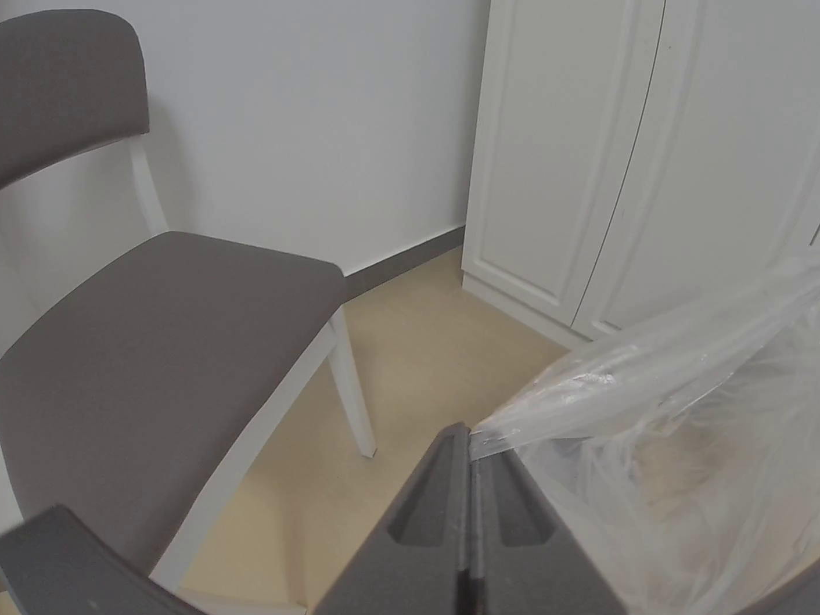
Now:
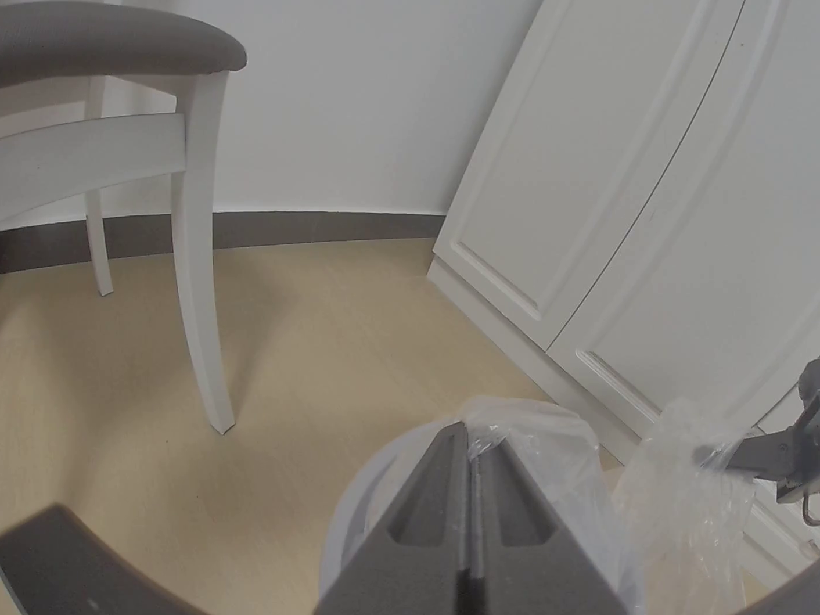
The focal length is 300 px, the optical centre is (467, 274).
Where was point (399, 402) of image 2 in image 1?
[476, 396]
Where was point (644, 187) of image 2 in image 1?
[612, 191]
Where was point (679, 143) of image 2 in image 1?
[632, 150]
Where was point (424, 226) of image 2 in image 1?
[446, 242]
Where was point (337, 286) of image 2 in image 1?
[400, 322]
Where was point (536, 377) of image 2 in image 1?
[570, 346]
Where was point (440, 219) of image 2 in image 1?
[457, 231]
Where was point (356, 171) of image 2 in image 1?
[380, 226]
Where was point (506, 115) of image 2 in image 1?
[487, 149]
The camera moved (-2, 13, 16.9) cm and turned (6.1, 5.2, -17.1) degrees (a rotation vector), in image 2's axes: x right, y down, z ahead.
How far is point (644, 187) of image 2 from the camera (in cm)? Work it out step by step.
In image 1: (612, 191)
Lens distortion: too large to triangulate
Depth by eye ~ 46.4 cm
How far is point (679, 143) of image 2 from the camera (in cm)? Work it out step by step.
In image 1: (632, 150)
Lens distortion: too large to triangulate
Depth by eye ~ 41.3 cm
